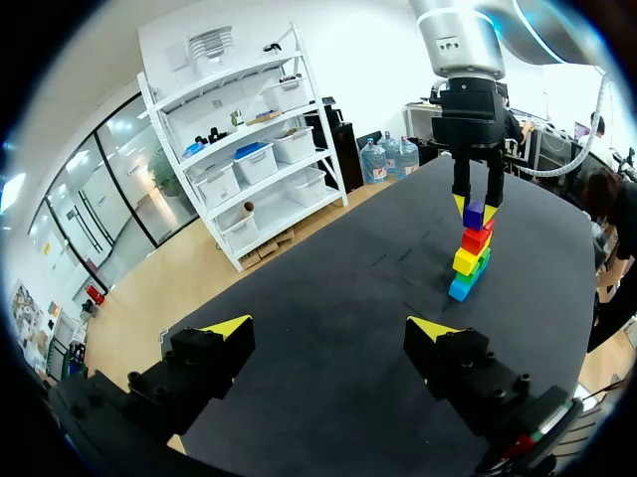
Between the purple cube at pixel (476, 211) and the surface at (250, 111), the distance is 1.86 metres.
Along the camera's viewing axis, the purple cube at pixel (476, 211) is 0.23 metres out.
The z-distance from the camera to the surface at (380, 78) is 1.86 metres.
The distance from the camera to the surface at (237, 272) comes out to 1.59 metres.
The camera sees the surface at (352, 79) at a depth of 1.74 metres.
The camera sees the surface at (250, 111) at a depth of 1.46 metres.
The estimated depth of the surface at (212, 238) from the camera is 2.10 metres.
